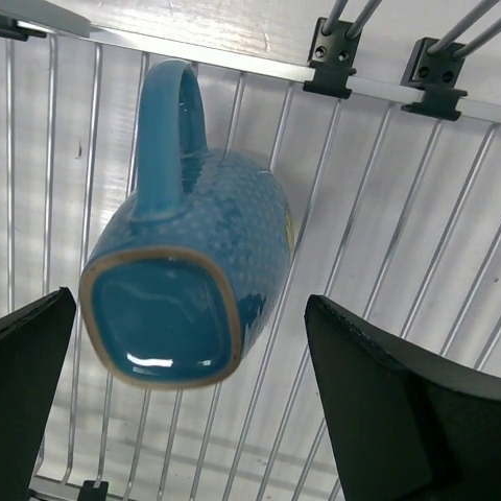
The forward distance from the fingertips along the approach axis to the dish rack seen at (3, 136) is 0.146 metres.
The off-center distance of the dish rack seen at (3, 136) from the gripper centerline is 0.128 metres left.
